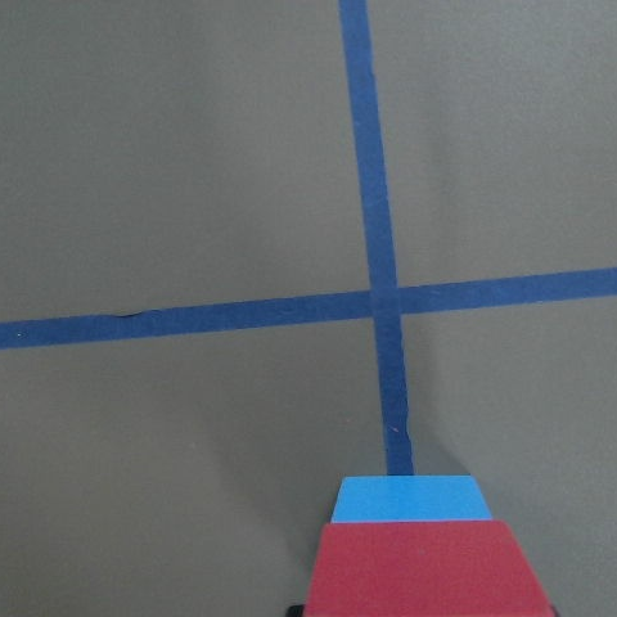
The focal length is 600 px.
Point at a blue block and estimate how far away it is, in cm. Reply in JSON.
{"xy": [373, 498], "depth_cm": 20.0}
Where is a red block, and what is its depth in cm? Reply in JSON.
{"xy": [453, 568], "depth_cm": 15.4}
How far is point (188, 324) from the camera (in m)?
0.222
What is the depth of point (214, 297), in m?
0.222
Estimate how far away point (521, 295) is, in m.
0.219
